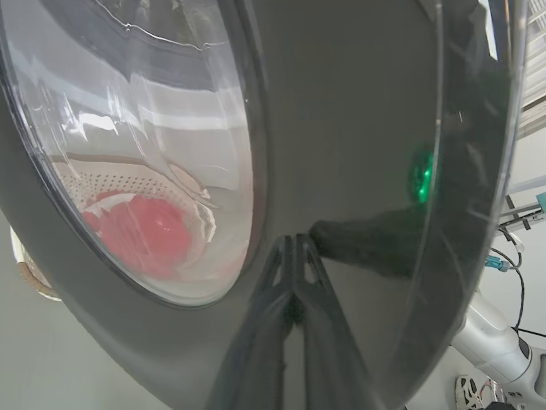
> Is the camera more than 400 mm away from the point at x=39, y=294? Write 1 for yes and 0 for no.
1
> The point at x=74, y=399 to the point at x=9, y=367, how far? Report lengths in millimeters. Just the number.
102
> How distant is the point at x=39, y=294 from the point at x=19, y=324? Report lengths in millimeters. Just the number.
47
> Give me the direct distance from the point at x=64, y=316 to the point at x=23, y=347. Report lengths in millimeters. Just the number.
63
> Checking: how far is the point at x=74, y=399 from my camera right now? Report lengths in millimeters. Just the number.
492
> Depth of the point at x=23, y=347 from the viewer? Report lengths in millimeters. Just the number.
483
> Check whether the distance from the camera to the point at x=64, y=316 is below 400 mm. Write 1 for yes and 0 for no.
0
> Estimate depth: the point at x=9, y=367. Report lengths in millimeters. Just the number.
466
